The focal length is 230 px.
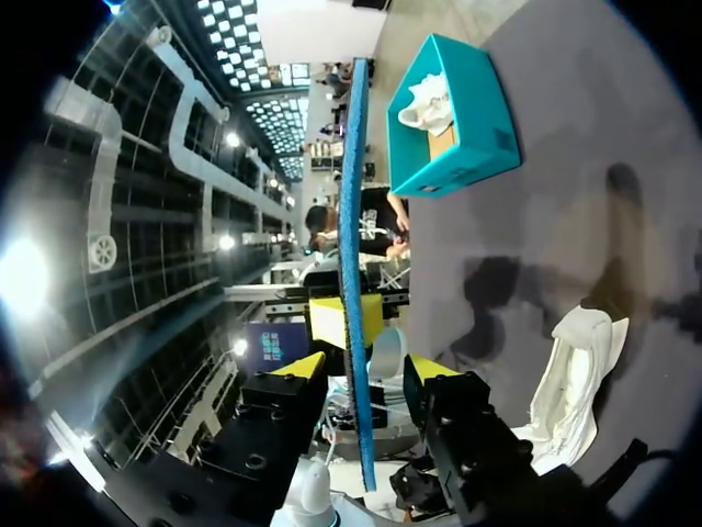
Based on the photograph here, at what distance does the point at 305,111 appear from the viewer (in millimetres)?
5770

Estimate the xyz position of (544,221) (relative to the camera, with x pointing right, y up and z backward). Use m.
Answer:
(0.287, 0.078, -0.284)

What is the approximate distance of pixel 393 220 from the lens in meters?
1.51

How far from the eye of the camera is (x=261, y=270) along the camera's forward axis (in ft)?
22.49

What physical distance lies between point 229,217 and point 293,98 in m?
4.24

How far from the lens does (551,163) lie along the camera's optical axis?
0.25 meters

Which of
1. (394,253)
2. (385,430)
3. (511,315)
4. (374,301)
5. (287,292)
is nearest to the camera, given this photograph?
(374,301)

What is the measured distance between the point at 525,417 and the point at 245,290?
7009 mm

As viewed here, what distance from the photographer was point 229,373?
5829 millimetres

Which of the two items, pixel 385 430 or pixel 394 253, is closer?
pixel 394 253

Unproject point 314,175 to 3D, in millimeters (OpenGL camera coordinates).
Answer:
(-1574, 2862, -6445)

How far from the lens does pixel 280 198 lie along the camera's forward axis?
692.6cm

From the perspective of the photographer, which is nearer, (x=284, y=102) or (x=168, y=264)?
(x=168, y=264)

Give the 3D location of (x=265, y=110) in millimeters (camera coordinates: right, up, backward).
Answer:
(-3192, 5073, -5545)

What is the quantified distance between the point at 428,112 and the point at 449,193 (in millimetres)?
229

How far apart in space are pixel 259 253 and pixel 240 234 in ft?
2.92

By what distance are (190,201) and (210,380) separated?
495.6 centimetres

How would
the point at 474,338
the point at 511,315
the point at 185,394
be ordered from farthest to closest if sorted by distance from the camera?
the point at 185,394
the point at 474,338
the point at 511,315

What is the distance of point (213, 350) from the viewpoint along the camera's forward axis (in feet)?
17.64

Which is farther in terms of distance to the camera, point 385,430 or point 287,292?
point 385,430

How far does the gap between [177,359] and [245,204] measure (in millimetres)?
5092

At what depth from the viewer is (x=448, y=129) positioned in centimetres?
51.7

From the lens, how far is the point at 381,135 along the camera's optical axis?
3.89 metres
